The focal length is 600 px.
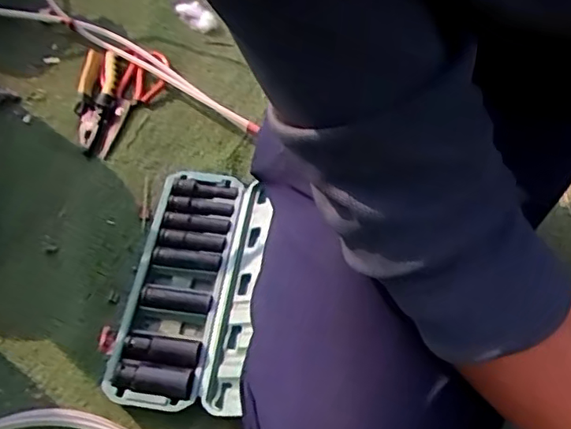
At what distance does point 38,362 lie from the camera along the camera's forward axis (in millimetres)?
662

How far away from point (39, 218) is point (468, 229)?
0.603 meters

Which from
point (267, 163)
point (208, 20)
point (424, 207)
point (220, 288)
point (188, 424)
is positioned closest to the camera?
point (424, 207)

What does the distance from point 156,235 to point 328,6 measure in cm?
49.6

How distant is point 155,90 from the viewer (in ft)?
2.805

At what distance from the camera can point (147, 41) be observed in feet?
3.031

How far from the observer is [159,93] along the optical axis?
85.4 cm

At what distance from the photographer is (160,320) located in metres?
0.665

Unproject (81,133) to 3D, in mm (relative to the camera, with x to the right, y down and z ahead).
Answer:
(-275, -109, 813)

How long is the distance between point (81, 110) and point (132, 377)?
0.407 m

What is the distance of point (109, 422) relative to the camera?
0.619 metres

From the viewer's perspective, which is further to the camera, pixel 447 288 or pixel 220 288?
pixel 220 288

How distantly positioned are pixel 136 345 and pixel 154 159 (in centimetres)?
27.2

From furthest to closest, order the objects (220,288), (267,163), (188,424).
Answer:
(220,288) → (188,424) → (267,163)

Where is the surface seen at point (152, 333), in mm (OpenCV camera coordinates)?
(-142, 127, 642)

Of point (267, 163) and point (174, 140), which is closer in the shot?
point (267, 163)

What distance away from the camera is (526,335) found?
0.307 meters

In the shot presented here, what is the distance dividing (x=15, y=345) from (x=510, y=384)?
54.4 cm

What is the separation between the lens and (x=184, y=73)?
875 mm

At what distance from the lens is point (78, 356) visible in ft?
2.141

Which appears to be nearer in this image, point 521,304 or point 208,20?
point 521,304

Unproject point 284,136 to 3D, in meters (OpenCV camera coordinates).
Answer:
(-0.001, -0.040, 0.307)

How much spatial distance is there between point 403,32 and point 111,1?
824mm
